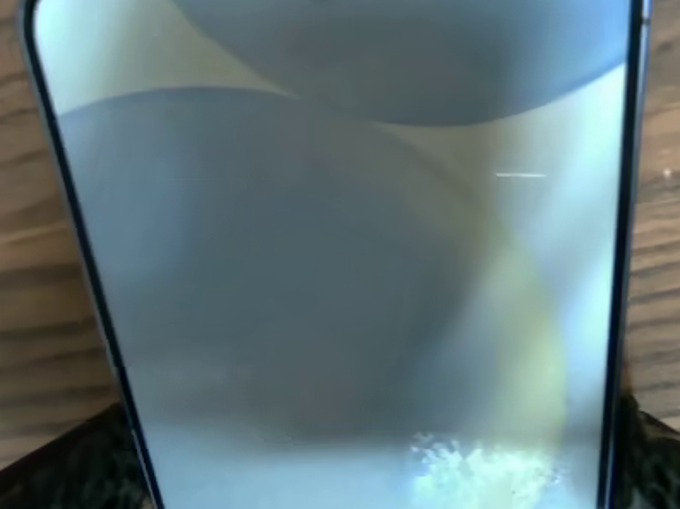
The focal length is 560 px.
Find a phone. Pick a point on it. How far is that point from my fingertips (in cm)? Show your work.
Where the fingertips would meet: at (380, 434), depth ≈ 9.5 cm
Phone: at (343, 101), depth ≈ 6.9 cm
Forward = object depth − fingertip depth = 6.9 − 9.5 = -2.6 cm
Right of the fingertips ≈ -0.4 cm
Down from the fingertips ≈ -5.1 cm
Total distance = √(forward² + right² + down²) = √((-2.6)² + (-0.4)² + (-5.1)²) = 5.7 cm
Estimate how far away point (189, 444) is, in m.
0.089
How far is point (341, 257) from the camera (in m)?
0.077
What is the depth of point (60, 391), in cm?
9.4
